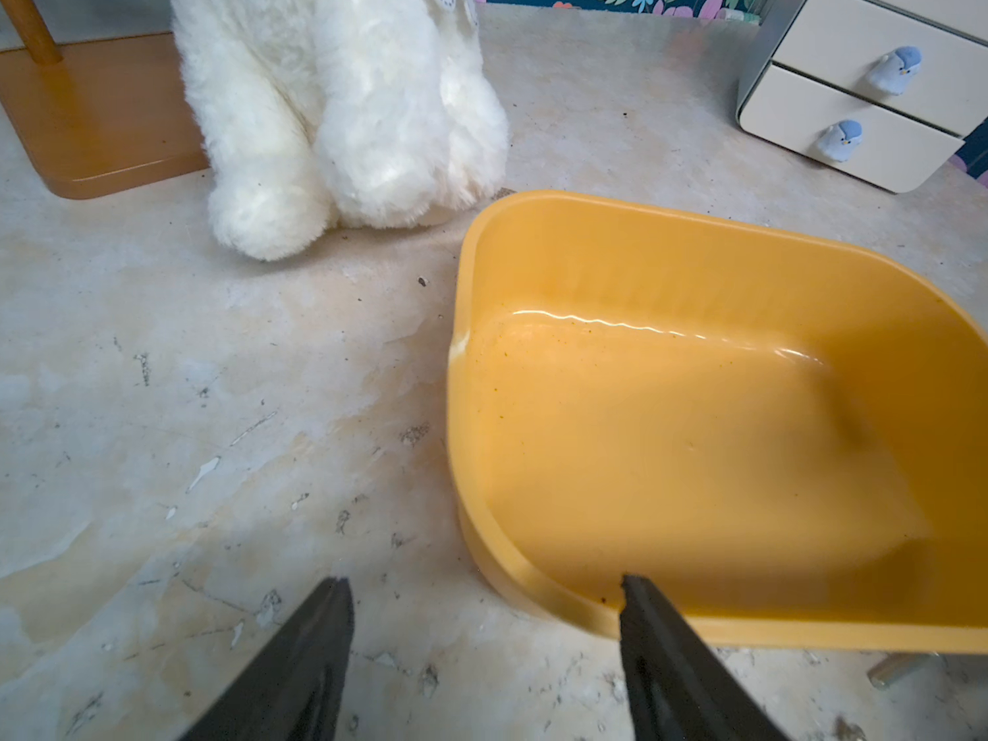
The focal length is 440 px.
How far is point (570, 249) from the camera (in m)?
0.215
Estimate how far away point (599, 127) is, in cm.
38.0
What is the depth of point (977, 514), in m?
0.184
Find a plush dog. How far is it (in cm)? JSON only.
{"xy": [340, 94], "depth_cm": 15.0}
